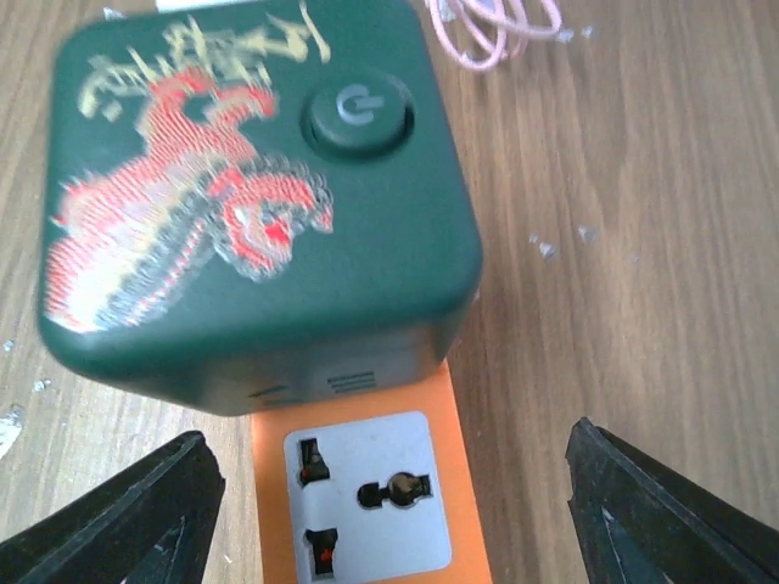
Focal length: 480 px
Two claims: the green dragon-printed plug seen at (261, 236) is to the left of the socket seen at (391, 529), or the green dragon-printed plug seen at (261, 236) is to the right of the socket seen at (391, 529), from the camera's view. Which direction appears in the true claim: left or right?
Answer:
left
If the photo were rotated 90 degrees counterclockwise, would the socket seen at (391, 529) appear below or above the green dragon-printed plug seen at (261, 236)?
Answer:
above
